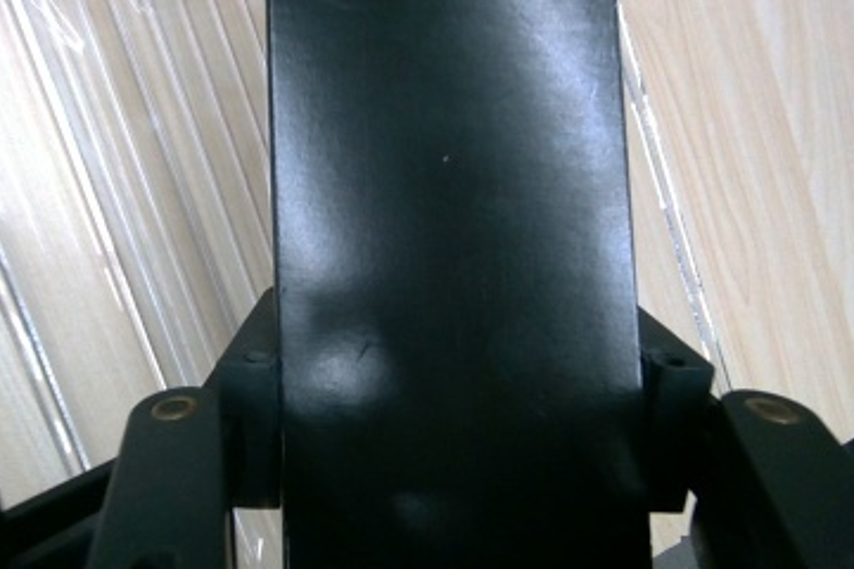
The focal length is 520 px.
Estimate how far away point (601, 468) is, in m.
0.072
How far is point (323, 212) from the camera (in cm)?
7.2
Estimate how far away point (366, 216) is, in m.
0.072
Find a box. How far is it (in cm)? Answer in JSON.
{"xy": [449, 273], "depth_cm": 7.2}
